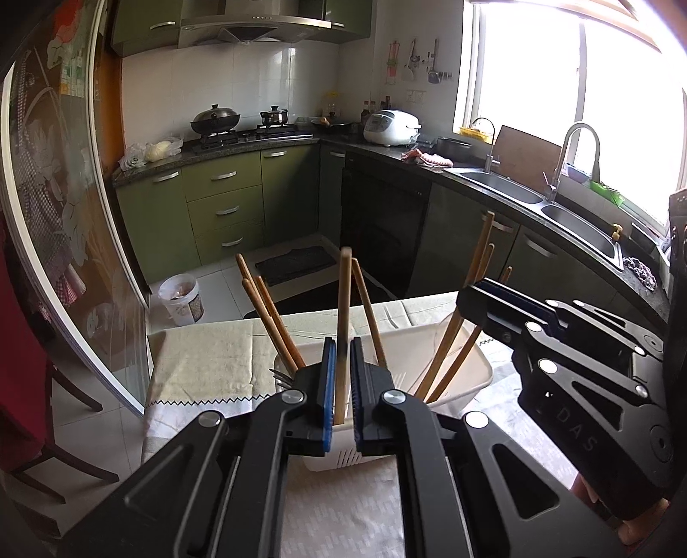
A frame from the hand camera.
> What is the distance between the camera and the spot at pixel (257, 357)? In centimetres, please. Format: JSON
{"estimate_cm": 34.3}
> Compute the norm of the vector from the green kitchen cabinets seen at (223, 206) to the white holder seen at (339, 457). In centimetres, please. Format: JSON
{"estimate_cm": 153.0}
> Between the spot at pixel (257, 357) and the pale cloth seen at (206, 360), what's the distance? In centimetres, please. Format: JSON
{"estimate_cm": 7.7}
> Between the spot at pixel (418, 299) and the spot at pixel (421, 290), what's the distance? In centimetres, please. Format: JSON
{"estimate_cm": 82.2}
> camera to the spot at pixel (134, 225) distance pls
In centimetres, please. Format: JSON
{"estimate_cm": 112.6}
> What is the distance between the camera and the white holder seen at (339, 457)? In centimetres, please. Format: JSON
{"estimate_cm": 18.5}
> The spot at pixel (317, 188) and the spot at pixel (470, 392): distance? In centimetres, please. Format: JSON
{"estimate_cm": 173.3}
